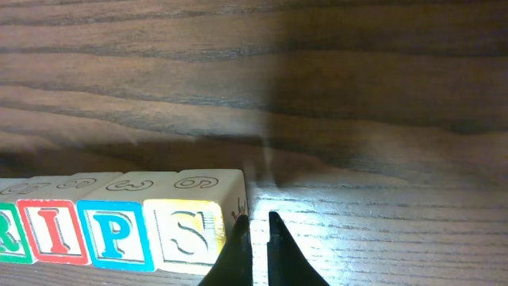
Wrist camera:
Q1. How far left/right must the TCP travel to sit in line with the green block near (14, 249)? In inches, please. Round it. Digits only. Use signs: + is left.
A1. 4

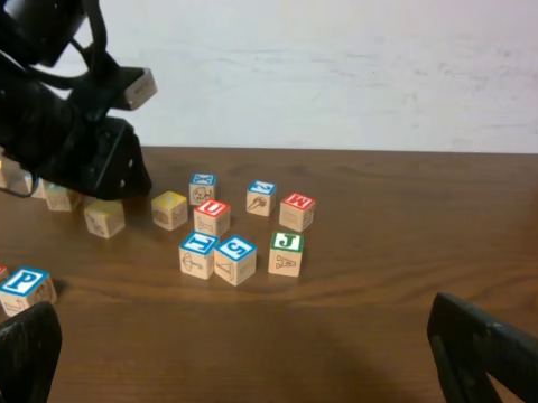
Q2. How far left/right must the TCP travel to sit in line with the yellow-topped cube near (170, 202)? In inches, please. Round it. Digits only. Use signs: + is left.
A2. 3

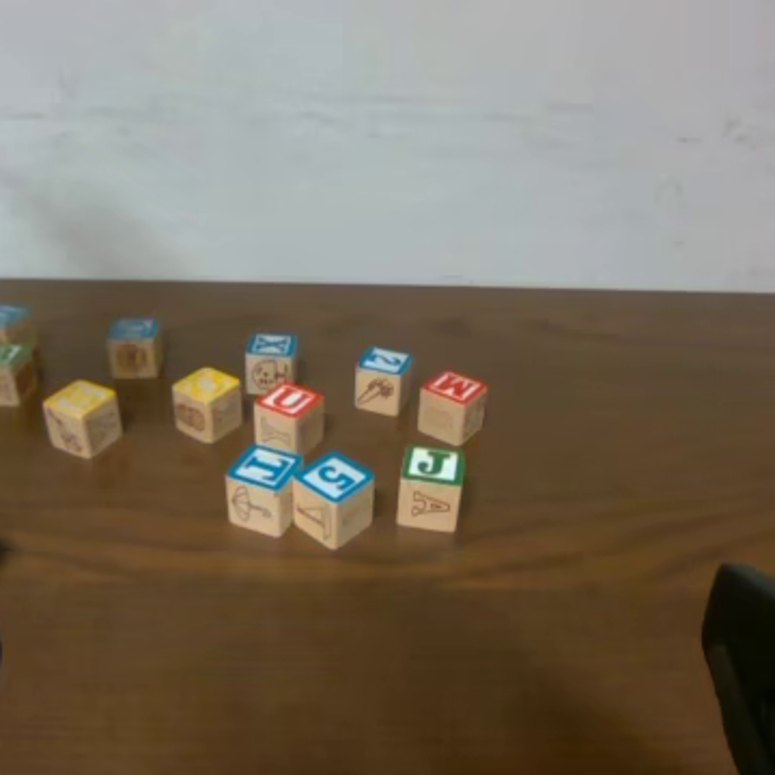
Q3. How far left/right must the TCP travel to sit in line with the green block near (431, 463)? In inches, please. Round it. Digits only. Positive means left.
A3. -2

